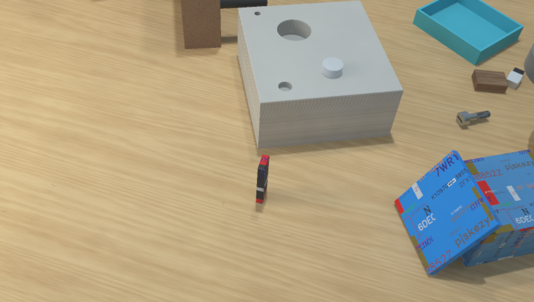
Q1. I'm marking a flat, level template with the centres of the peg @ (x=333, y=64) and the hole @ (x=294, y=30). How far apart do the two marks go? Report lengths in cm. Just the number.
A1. 7.2

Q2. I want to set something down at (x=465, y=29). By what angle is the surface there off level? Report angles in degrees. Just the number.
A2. 0

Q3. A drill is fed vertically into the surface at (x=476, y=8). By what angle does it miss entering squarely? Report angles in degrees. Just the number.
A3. 90

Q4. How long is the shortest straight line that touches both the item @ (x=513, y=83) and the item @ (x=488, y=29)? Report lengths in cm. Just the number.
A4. 3.3

